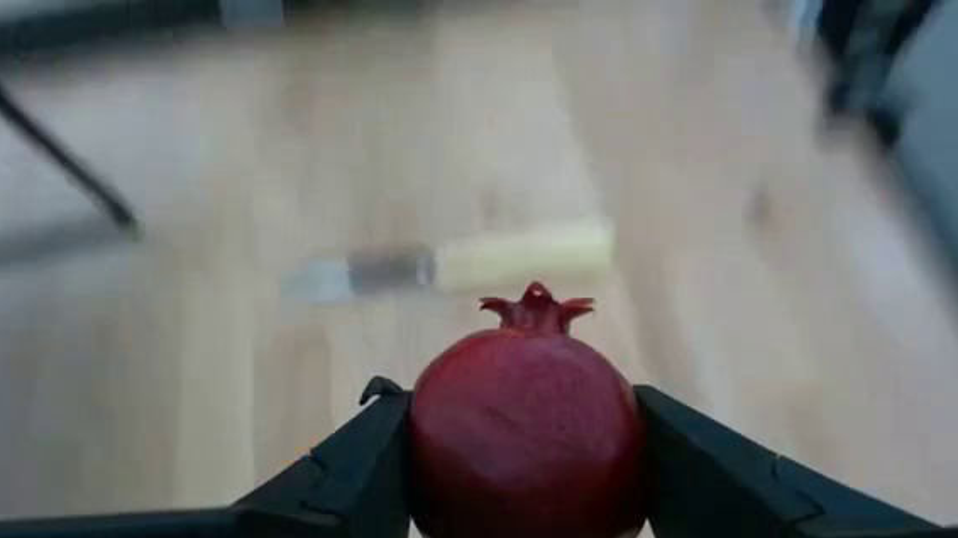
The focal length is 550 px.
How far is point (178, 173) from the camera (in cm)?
40.0
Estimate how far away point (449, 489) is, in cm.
8.3
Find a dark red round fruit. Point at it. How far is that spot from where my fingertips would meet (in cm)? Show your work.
Where the fingertips would meet: at (525, 406), depth ~ 11.0 cm
Dark red round fruit: at (528, 476), depth ~ 8.0 cm
Ahead = object depth - fingertip depth = 8.0 - 11.0 = -3.0 cm
Right of the fingertips ~ -0.2 cm
Down from the fingertips ~ 0.5 cm
Straight-line distance = sqrt(ahead**2 + right**2 + down**2) = sqrt((-3.0)**2 + (-0.2)**2 + 0.5**2) = 3.0 cm
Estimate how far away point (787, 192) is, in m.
0.348
